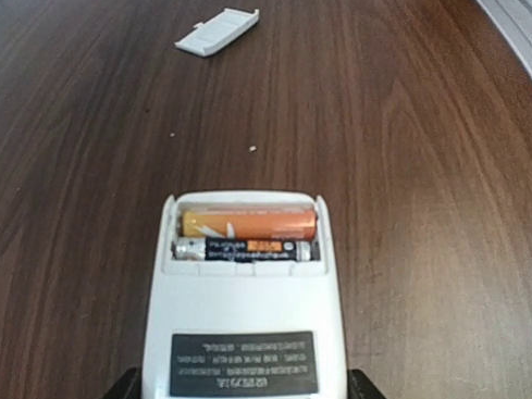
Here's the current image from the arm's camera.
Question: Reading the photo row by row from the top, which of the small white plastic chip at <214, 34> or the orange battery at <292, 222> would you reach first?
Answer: The small white plastic chip.

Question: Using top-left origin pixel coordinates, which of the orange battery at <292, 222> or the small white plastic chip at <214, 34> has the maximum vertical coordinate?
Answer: The orange battery.

